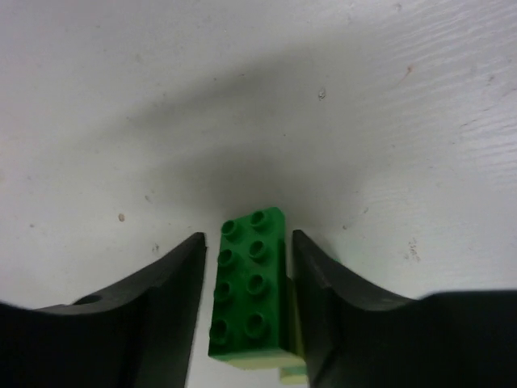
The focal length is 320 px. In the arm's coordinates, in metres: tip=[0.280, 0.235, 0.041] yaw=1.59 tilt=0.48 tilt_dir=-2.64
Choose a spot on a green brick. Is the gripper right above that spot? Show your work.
Green brick: at (250, 319)
Where the gripper would land: (248, 237)
Gap right in the image ~ 0.011 m
Gap up in the image ~ -0.008 m
Image right, in the arm's axes = (cos(yaw), sin(yaw)) = (cos(1.59), sin(1.59)) = (-0.019, 1.000)
Image up, in the arm's axes = (-sin(yaw), cos(yaw)) = (-1.000, -0.019)
Move = gap right * image right + gap up * image up = 0.011 * (-0.019, 1.000) + (-0.008) * (-1.000, -0.019) = (0.008, 0.011) m
Target = tip + move = (0.280, 0.235) + (0.008, 0.011) = (0.288, 0.246) m
Distance to move = sqrt(0.008**2 + 0.011**2) = 0.014 m
Lined up (within 0.02 m)? 0.014 < 0.02, so yes
